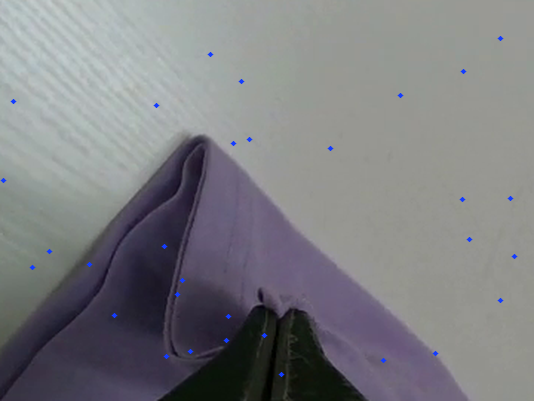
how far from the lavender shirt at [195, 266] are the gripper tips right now Around 5.5 cm.
